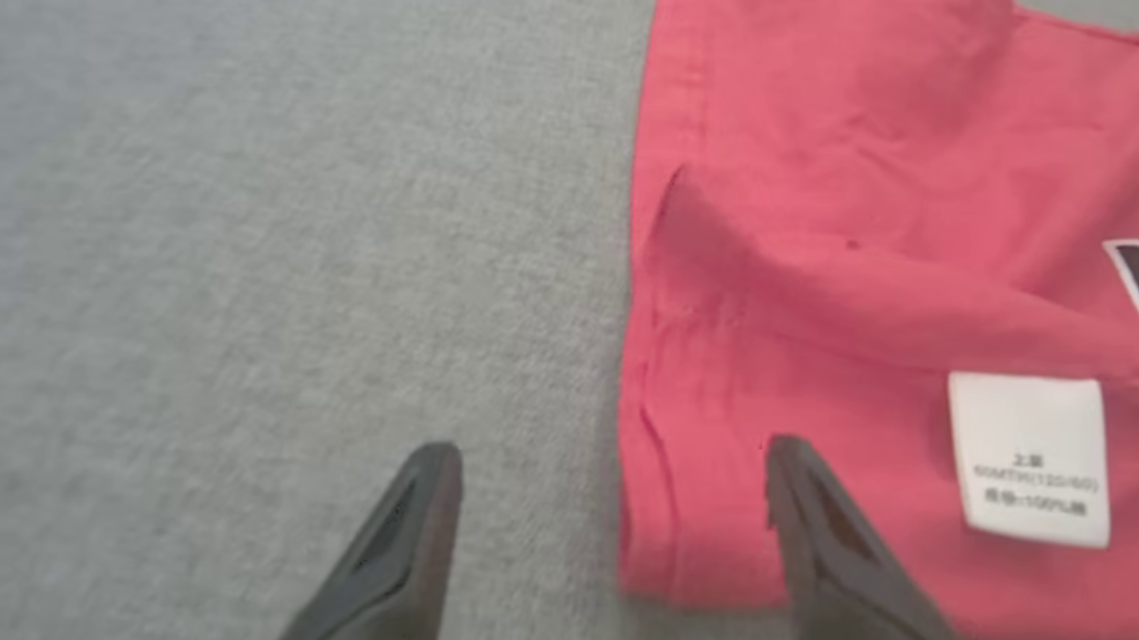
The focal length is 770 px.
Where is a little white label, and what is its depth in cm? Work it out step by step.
Position in the image: (1027, 418)
Edge pixels: (956, 460), (1105, 460)
Size in the image = 1105 − 956 = 149 px
Real size ≈ 2.6 cm
Distance = focal length × real size ÷ size in the image = 770 × 2.6 ÷ 149 = 13.4 cm
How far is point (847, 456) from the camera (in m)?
0.14
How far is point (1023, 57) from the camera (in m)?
0.23
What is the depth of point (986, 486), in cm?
13.1
